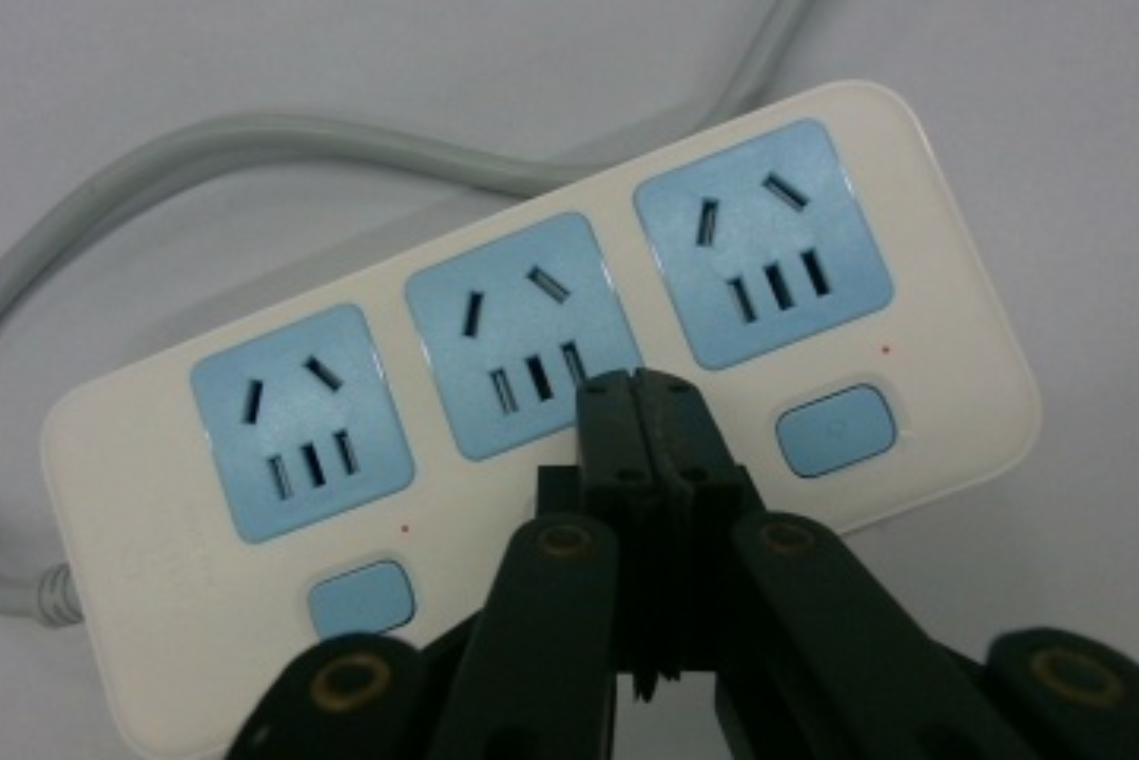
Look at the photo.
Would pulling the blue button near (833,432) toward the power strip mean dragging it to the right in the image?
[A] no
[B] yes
A
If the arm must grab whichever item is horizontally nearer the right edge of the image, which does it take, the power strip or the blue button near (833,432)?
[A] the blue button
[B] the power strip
A
